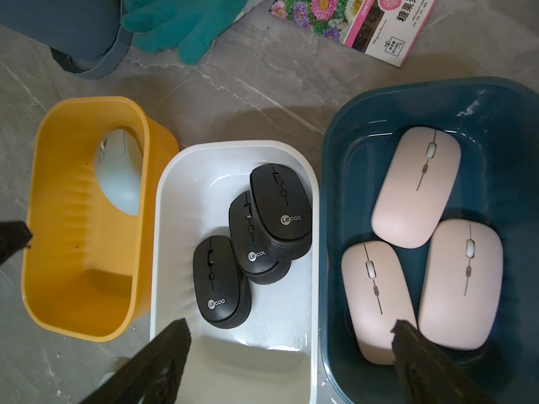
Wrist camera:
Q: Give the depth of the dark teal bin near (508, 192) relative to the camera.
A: Approximately 0.197 meters.
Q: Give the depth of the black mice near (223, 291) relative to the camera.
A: Approximately 0.243 meters.
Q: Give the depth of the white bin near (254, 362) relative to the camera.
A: Approximately 0.263 meters.
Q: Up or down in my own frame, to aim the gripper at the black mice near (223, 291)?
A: Move the gripper down.
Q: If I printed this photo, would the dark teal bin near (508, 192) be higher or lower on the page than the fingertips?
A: The dark teal bin near (508, 192) is higher in the photo.
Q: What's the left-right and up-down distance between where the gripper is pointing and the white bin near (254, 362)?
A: Slide 0.033 meters left and 0.185 meters down.
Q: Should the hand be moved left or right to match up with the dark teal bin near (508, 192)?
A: Easy: right.
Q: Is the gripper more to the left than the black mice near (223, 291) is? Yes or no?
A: No.
